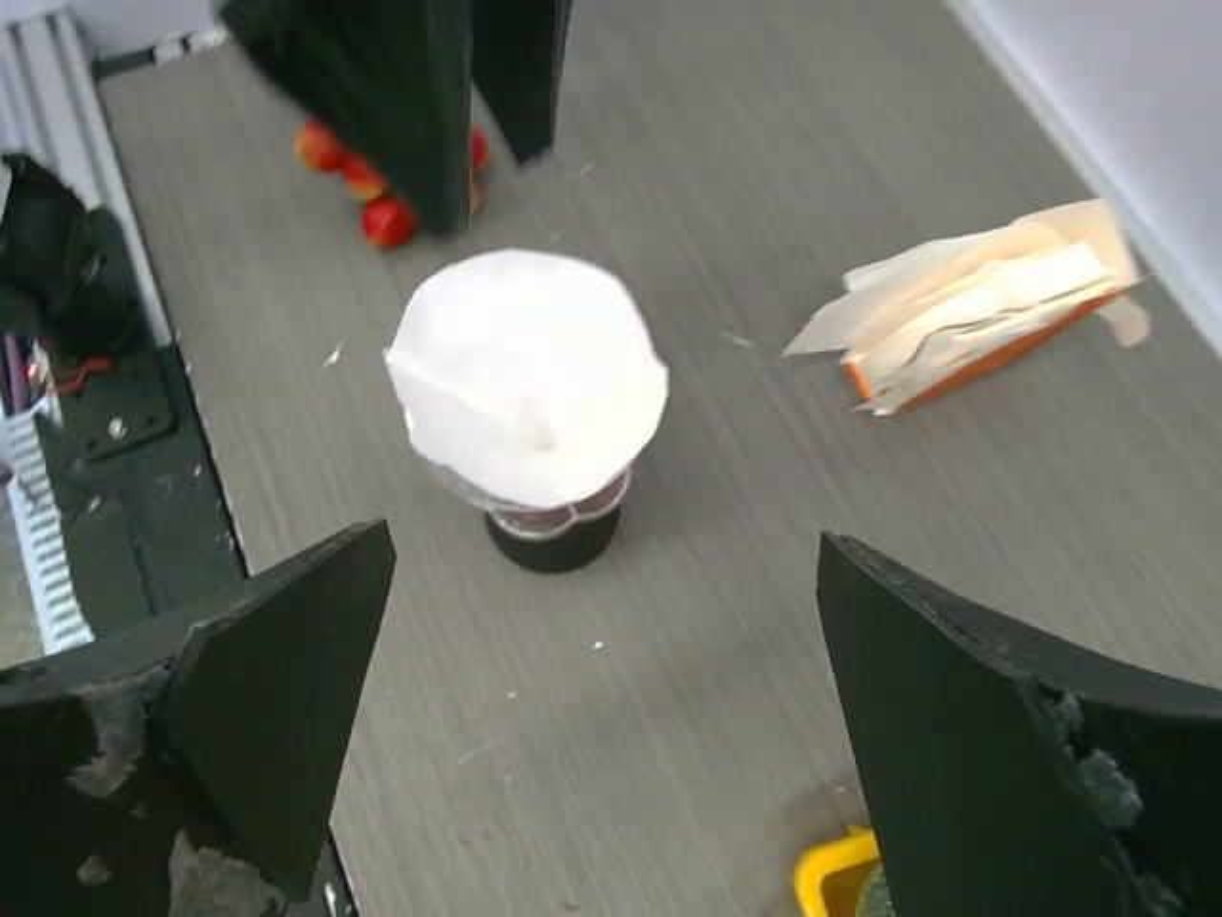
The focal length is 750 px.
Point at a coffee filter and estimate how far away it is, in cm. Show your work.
Position in the image: (527, 373)
Edge pixels: (409, 433), (642, 323)
Apparent size = √((642 − 409)² + (433 − 323)²) = 258 px
Real size ≈ 10.2 cm
Depth = focal length × real size / apparent size = 750 × 10.2 / 258 = 29.7 cm
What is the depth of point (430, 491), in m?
0.51
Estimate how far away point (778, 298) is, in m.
0.56
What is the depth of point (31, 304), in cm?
44.0
